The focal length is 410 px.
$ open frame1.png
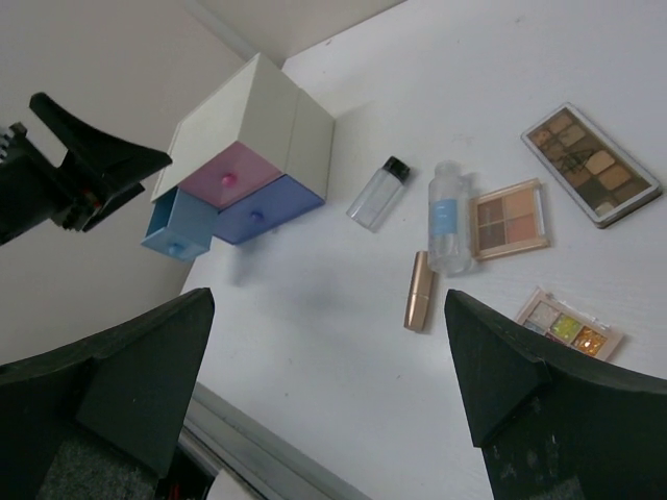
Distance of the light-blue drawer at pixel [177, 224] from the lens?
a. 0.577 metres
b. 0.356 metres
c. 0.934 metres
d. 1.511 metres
a
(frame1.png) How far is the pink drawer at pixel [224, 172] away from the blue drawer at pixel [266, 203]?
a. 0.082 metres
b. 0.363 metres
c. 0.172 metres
a
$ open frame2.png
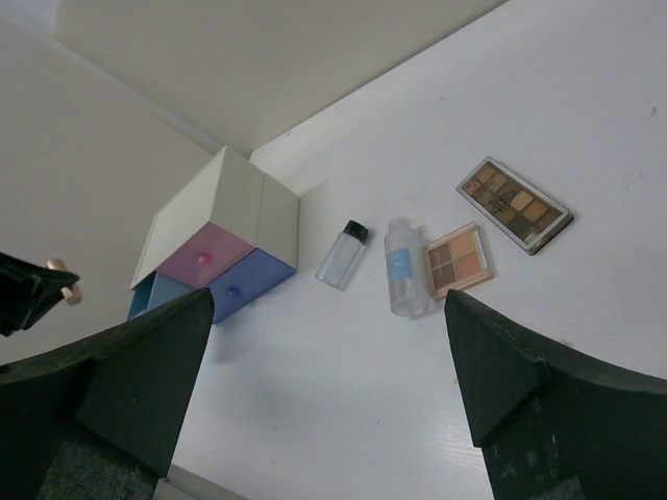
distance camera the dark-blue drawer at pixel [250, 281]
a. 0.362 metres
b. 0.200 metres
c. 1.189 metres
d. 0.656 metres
d
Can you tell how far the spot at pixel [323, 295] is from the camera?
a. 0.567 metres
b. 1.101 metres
a
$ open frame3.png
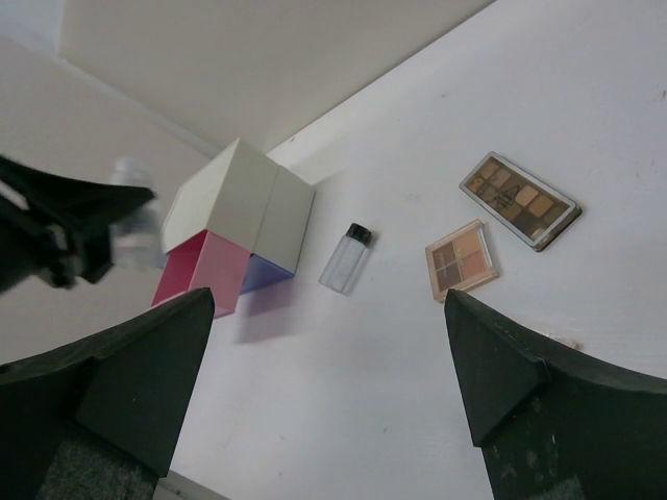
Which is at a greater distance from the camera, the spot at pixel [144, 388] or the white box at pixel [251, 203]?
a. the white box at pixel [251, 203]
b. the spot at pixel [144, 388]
a
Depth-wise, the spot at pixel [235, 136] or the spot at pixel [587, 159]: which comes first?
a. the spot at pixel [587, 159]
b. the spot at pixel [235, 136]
a
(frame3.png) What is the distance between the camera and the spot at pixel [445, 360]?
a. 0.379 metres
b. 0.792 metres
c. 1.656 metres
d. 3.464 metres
a
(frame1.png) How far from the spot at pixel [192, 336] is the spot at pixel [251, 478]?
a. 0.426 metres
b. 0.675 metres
a
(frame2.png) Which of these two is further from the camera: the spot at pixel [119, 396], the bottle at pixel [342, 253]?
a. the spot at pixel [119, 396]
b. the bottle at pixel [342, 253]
b
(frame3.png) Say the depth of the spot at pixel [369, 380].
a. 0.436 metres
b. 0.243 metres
a
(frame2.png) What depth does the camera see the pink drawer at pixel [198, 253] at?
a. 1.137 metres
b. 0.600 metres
b
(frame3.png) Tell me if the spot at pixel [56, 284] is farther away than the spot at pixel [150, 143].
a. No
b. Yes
a
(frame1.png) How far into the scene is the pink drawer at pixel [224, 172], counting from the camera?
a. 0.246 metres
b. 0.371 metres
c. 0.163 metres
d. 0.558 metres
d
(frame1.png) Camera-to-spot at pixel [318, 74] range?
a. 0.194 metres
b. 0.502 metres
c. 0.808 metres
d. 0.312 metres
c
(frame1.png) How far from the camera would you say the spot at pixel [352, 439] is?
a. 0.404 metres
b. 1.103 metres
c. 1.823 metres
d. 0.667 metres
a
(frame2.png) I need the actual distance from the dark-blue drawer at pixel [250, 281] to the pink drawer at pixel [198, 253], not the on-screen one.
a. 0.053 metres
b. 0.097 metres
b
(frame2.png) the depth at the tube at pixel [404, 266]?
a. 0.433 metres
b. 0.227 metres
a
